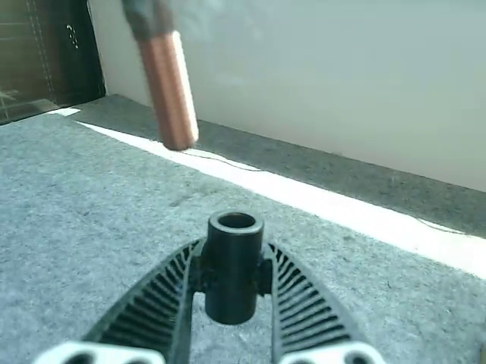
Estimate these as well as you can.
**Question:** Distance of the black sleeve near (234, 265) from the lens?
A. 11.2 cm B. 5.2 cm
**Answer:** A. 11.2 cm

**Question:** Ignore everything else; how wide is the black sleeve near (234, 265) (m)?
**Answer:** 0.020 m

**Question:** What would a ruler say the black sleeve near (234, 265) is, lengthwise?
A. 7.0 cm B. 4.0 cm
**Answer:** B. 4.0 cm

